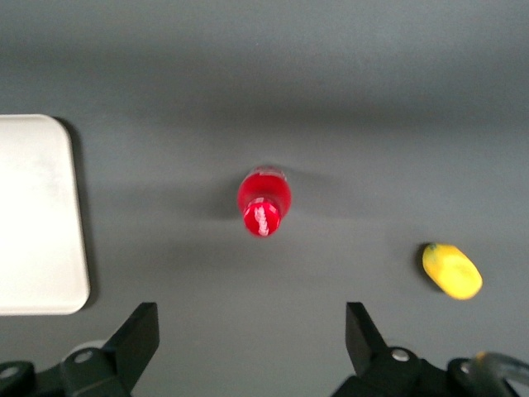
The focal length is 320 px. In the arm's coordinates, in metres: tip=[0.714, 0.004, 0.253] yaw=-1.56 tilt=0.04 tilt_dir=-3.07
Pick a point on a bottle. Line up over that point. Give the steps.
Bottle: pixel (264, 201)
Going straight down, the gripper lands at: (260, 208)
Offset right in the picture: about 0.008 m
Offset up in the picture: about 0.039 m
Picture right, in the arm's axes = (cos(yaw), sin(yaw)) = (cos(-1.56), sin(-1.56)) = (0.011, -1.000)
Picture up, in the arm's axes = (-sin(yaw), cos(yaw)) = (1.000, 0.011)
Move = offset right * picture right + offset up * picture up = 0.008 * (0.011, -1.000) + 0.039 * (1.000, 0.011) = (0.039, -0.008) m
Target = tip + move = (0.714, 0.004) + (0.039, -0.008) = (0.753, -0.004) m
Length of the move = sqrt(0.039^2 + (-0.008)^2) = 0.040 m
Lined up already (within 0.02 m)? 0.040 >= 0.02, so no
